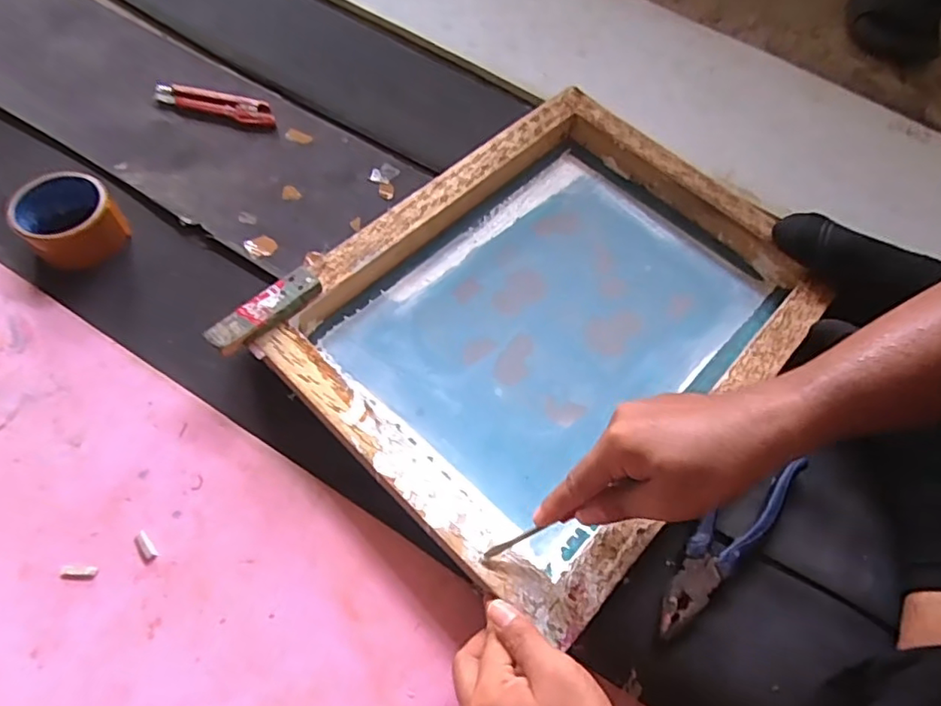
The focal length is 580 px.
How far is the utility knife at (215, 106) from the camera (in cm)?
68.6
